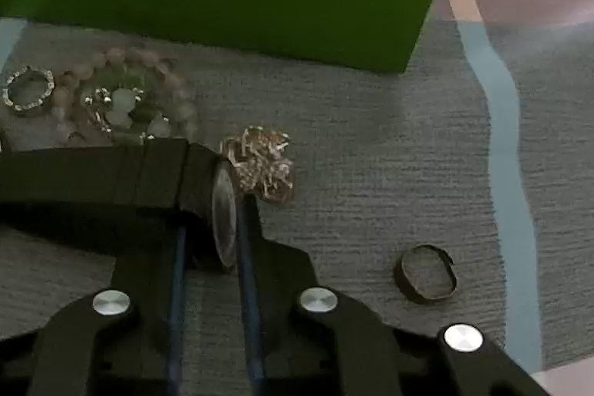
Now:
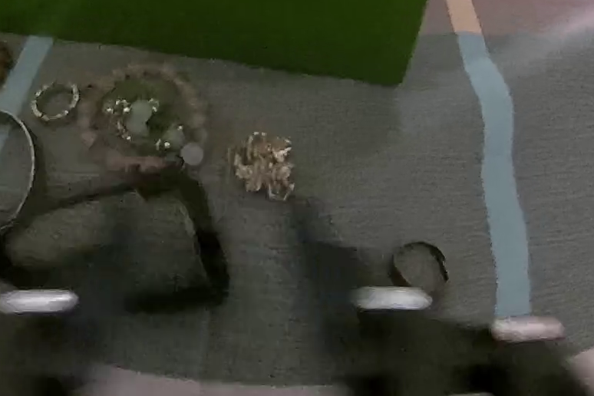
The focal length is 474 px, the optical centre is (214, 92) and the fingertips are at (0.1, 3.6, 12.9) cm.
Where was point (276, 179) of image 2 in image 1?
[273, 177]
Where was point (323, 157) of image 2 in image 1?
[322, 152]
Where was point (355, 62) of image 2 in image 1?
[356, 49]
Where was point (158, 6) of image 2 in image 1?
out of view
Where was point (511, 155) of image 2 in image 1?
[517, 149]
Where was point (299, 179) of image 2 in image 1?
[298, 176]
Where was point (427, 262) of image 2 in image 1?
[434, 267]
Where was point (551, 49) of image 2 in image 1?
[553, 41]
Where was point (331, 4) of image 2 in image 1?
out of view
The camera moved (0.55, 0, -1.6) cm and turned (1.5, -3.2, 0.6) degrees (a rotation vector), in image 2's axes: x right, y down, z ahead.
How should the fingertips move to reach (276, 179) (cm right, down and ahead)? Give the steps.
Match in image 1: (273, 177)
Lens distortion: small
With the camera's turn undone = (273, 177) rotated by (-1.5, 3.2, -0.6) degrees = (301, 190)
Disparity in x = 301 - 276 = 25 px
Pixels from centre = 301 - 214 = 87 px
Depth = (focal length * move right - pixels from centre * move ahead) / disparity = (474 * 0.55 - 87 * (-1.6)) / 25 = (260.7 - (-139.2)) / 25 = 399.9 / 25 = 16.0 cm
Right of the camera = (x - centre x) * depth / focal length = (276 - 214) * 16.0 / 474 = 2.1 cm
Down from the camera = (y - centre y) * depth / focal length = (179 - 92) * 16.0 / 474 = 2.9 cm
From the fingertips = (right, down, depth) - fingertips = (2.1, 2.9, 16.0) - (0.1, 3.6, 12.9) = (2.0, -0.7, 3.1) cm
Between the fingers? no
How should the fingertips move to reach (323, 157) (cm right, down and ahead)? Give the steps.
Match in image 1: (322, 152)
Lens distortion: small
With the camera's turn undone = (322, 152) rotated by (-1.5, 3.2, -0.6) degrees = (351, 164)
Disparity in x = 351 - 323 = 28 px
Pixels from centre = 351 - 214 = 137 px
Depth = (focal length * move right - pixels from centre * move ahead) / disparity = (474 * 0.55 - 137 * (-1.6)) / 28 = (260.7 - (-219.2)) / 28 = 479.9 / 28 = 17.1 cm
Right of the camera = (x - centre x) * depth / focal length = (323 - 214) * 17.1 / 474 = 3.9 cm
Down from the camera = (y - centre y) * depth / focal length = (157 - 92) * 17.1 / 474 = 2.3 cm
From the fingertips = (right, down, depth) - fingertips = (3.9, 2.3, 17.1) - (0.1, 3.6, 12.9) = (3.8, -1.3, 4.2) cm
Between the fingers? no
